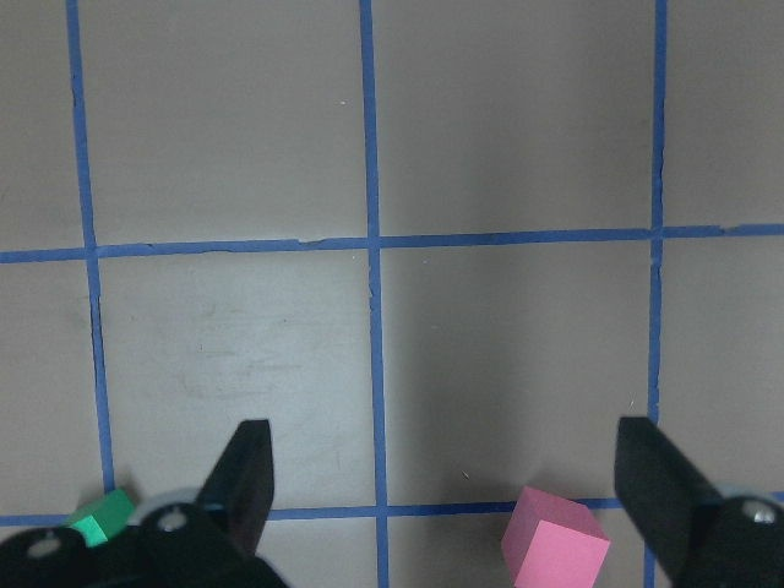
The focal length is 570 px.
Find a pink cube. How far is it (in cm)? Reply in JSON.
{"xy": [554, 544], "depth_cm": 44.5}
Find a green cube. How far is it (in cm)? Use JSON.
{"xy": [99, 520], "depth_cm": 45.5}
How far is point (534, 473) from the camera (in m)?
0.50
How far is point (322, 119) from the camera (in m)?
0.47
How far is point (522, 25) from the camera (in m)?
0.46
